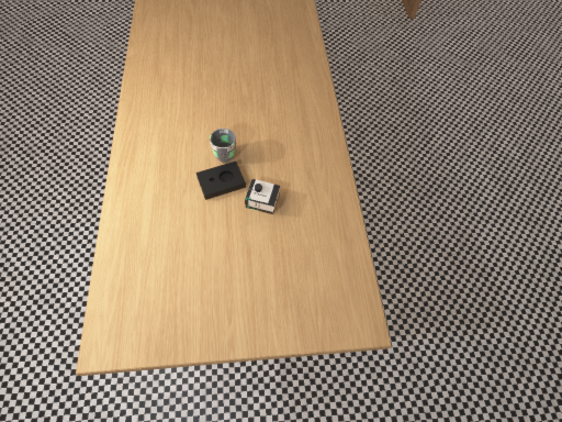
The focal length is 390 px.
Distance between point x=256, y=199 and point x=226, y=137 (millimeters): 197
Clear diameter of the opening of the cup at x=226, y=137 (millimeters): 59
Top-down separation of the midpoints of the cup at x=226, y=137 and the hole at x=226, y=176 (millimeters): 77
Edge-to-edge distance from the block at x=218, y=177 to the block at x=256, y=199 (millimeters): 15
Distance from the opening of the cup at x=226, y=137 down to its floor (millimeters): 71
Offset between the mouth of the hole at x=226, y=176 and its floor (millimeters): 11
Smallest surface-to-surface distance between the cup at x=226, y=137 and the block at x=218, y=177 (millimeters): 10
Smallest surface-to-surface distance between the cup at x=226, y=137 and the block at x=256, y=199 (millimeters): 88
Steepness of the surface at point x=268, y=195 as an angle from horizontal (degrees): 1
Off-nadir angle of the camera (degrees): 30
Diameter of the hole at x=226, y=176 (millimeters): 36
